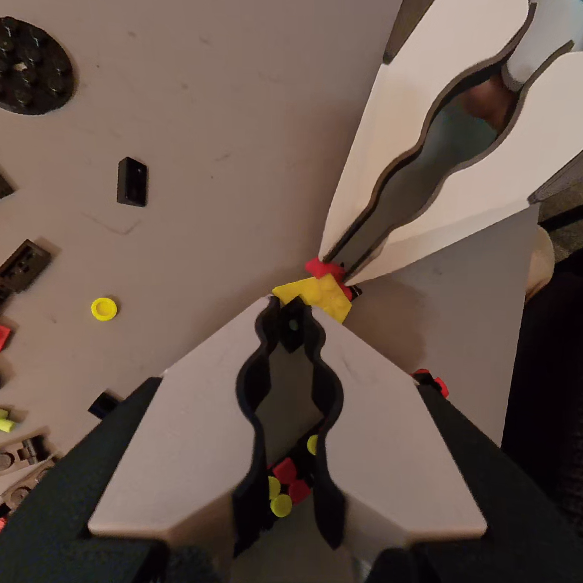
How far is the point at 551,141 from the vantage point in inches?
4.93

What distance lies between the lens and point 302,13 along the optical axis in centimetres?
20.9

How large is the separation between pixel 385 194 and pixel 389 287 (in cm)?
4.6

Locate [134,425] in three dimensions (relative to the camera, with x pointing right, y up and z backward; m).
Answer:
(-0.032, -0.028, -0.080)

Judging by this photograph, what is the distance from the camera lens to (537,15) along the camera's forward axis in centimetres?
14.2

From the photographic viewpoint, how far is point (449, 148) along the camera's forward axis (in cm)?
22.8

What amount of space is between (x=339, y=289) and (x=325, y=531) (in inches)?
3.90

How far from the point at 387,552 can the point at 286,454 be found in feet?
0.33

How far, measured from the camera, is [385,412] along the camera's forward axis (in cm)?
8.4

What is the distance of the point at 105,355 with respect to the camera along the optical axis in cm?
13.7

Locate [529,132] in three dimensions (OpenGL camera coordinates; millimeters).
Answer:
(71, 46, -126)

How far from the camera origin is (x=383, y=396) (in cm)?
8.9

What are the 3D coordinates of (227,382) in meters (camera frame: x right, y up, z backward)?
(-0.015, -0.022, -0.093)

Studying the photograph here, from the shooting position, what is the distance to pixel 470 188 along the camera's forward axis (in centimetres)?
13.2

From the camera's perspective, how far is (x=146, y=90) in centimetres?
16.8
